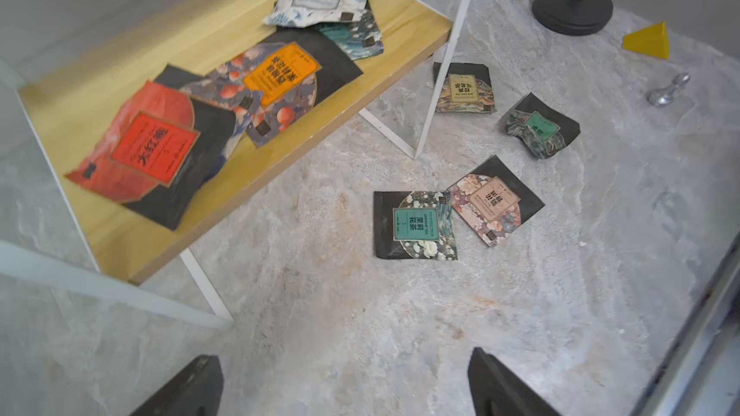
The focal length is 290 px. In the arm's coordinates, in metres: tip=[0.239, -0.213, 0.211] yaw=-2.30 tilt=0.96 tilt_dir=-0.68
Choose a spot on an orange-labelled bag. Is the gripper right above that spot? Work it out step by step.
Orange-labelled bag: pixel (279, 72)
Going straight down, the gripper lands at: (361, 365)
Gap right in the picture ≈ -0.049 m
Gap up in the picture ≈ 0.166 m
Picture right, in the arm's axes = (cos(yaw), sin(yaw)) = (cos(-2.30), sin(-2.30)) = (-0.666, -0.746)
Picture up, in the arm's axes = (-sin(yaw), cos(yaw)) = (0.746, -0.666)
Move = gap right × picture right + gap up × picture up = -0.049 × (-0.666, -0.746) + 0.166 × (0.746, -0.666) = (0.156, -0.074) m
Goal = tip + move = (0.239, -0.213) + (0.156, -0.074) = (0.395, -0.287) m
Length of the move = √(0.156² + (-0.074)²) = 0.173 m
Lined up (within 0.02 m)? 0.173 ≥ 0.02, so no
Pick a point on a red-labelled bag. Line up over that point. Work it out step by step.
Red-labelled bag: pixel (153, 148)
Going straight down, the gripper lands at: (361, 365)
Gap right in the picture ≈ -0.119 m
Gap up in the picture ≈ 0.108 m
Picture right, in the arm's axes = (cos(yaw), sin(yaw)) = (cos(-2.30), sin(-2.30)) = (-0.666, -0.746)
Picture up, in the arm's axes = (-sin(yaw), cos(yaw)) = (0.746, -0.666)
Move = gap right × picture right + gap up × picture up = -0.119 × (-0.666, -0.746) + 0.108 × (0.746, -0.666) = (0.160, 0.017) m
Goal = tip + move = (0.239, -0.213) + (0.160, 0.017) = (0.399, -0.196) m
Length of the move = √(0.160² + 0.017²) = 0.161 m
Lined up before the move (within 0.02 m)? 0.161 ≥ 0.02, so no
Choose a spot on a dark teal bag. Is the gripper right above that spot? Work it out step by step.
Dark teal bag: pixel (356, 35)
Going straight down, the gripper lands at: (361, 365)
Gap right in the picture ≈ 0.005 m
Gap up in the picture ≈ 0.200 m
Picture right, in the arm's axes = (cos(yaw), sin(yaw)) = (cos(-2.30), sin(-2.30)) = (-0.666, -0.746)
Picture up, in the arm's axes = (-sin(yaw), cos(yaw)) = (0.746, -0.666)
Move = gap right × picture right + gap up × picture up = 0.005 × (-0.666, -0.746) + 0.200 × (0.746, -0.666) = (0.146, -0.137) m
Goal = tip + move = (0.239, -0.213) + (0.146, -0.137) = (0.385, -0.350) m
Length of the move = √(0.146² + (-0.137)²) = 0.200 m
Lined up (within 0.02 m)? 0.200 ≥ 0.02, so no
